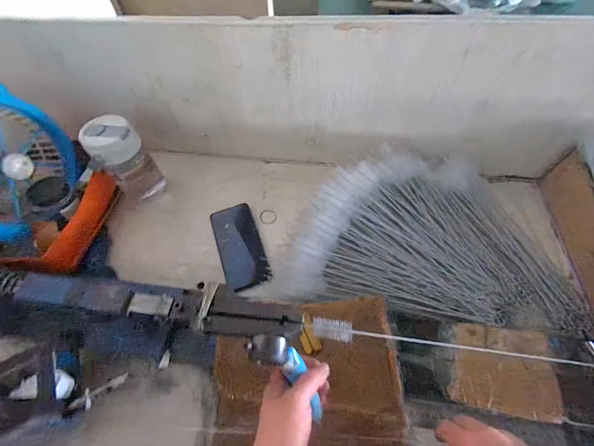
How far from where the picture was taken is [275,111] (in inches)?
21.09

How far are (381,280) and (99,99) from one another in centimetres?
59.6

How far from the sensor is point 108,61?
0.49m

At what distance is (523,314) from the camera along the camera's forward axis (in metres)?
0.42

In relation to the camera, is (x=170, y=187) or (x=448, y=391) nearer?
(x=448, y=391)

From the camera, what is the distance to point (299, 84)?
48.0 centimetres

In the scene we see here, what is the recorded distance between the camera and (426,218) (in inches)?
18.82

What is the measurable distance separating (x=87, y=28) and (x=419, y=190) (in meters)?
0.60

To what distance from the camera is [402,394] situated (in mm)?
355

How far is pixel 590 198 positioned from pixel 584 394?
0.28 meters

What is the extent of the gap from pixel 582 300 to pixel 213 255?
615 mm

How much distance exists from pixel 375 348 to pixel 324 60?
1.387 ft

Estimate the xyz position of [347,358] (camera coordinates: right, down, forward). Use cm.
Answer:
(6.7, 17.9, 37.6)

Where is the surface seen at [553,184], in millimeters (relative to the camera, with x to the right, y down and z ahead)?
(456, -68, 509)

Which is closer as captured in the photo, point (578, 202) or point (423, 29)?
point (423, 29)

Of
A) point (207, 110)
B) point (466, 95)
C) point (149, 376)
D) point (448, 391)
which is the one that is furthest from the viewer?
point (207, 110)

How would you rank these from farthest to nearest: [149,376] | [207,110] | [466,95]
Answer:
[207,110] > [466,95] > [149,376]

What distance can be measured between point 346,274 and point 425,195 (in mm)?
204

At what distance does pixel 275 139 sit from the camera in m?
0.59

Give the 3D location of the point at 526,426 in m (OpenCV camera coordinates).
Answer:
(0.299, 0.266, 0.373)

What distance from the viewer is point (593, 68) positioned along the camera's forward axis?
1.263 feet

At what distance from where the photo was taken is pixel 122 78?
1.665 feet
